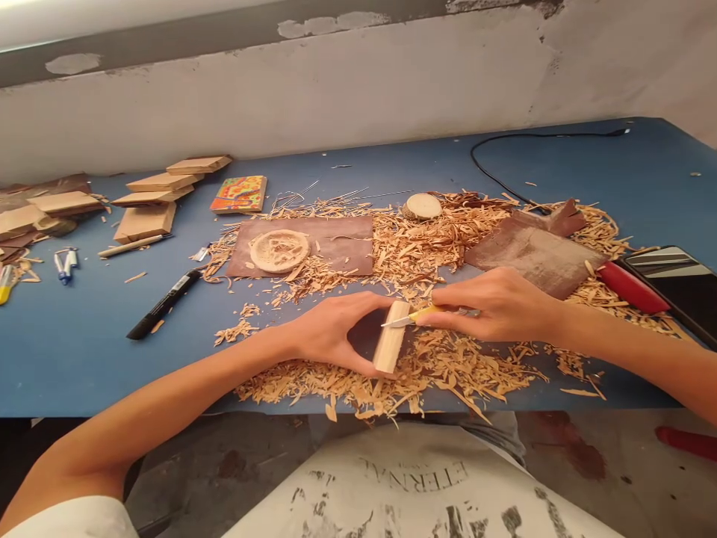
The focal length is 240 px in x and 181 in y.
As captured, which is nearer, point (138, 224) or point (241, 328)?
point (241, 328)

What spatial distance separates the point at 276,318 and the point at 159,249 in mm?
287

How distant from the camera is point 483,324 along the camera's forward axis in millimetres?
210

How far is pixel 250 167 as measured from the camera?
49.8 centimetres

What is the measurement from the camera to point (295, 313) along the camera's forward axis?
32.1cm

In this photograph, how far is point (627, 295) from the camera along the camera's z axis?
0.276 metres

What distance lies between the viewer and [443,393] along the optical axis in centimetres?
25.6

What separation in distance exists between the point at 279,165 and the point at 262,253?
0.289 metres

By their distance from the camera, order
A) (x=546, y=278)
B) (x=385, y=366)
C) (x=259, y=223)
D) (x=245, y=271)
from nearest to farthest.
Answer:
(x=385, y=366) → (x=546, y=278) → (x=245, y=271) → (x=259, y=223)

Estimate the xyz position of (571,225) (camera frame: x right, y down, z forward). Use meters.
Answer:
(0.273, -0.074, 0.307)

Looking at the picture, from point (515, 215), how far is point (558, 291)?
5.97 inches

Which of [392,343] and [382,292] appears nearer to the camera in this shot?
[392,343]

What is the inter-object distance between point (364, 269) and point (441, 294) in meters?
0.135

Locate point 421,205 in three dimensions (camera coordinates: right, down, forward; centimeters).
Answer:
(9.8, -13.3, 37.0)

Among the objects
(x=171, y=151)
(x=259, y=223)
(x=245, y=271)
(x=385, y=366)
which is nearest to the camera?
(x=385, y=366)

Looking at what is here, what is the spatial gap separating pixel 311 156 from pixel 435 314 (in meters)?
0.497

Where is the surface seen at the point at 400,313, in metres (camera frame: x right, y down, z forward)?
(0.040, 0.057, 0.228)

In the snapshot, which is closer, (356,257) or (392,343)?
(392,343)

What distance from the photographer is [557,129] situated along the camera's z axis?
0.461m

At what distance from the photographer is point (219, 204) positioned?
16.39 inches

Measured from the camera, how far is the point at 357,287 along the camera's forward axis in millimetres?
332

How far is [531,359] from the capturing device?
0.268m

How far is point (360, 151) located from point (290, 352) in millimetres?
511
